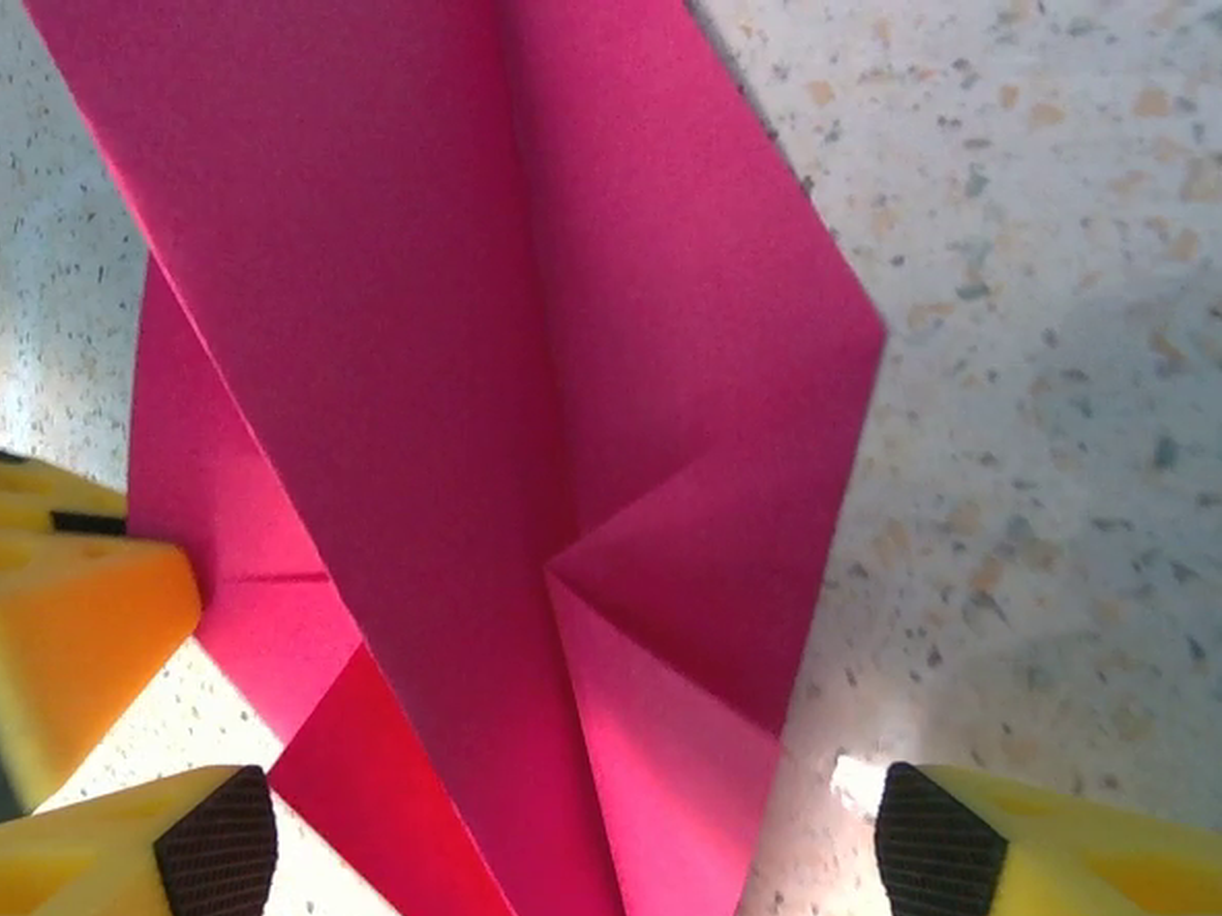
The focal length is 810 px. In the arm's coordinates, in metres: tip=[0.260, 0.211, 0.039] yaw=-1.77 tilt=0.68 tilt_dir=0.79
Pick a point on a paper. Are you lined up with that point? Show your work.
Paper: pixel (520, 414)
Going straight down, the gripper lands at: (654, 748)
Error right in the image ≈ -0.019 m
Error up in the image ≈ 0.045 m
Image right, in the arm's axes = (cos(yaw), sin(yaw)) = (cos(-1.77), sin(-1.77)) = (-0.198, -0.980)
Image up, in the arm's axes = (-sin(yaw), cos(yaw)) = (0.980, -0.198)
Move = error right × image right + error up × image up = -0.019 × (-0.198, -0.980) + 0.045 × (0.980, -0.198) = (0.048, 0.010) m
New position = tip + move = (0.260, 0.211) + (0.048, 0.010) = (0.308, 0.221) m
Length of the move = √(0.048² + 0.010²) = 0.049 m
Lined up (within 0.02 m)? 0.049 ≥ 0.02, so no
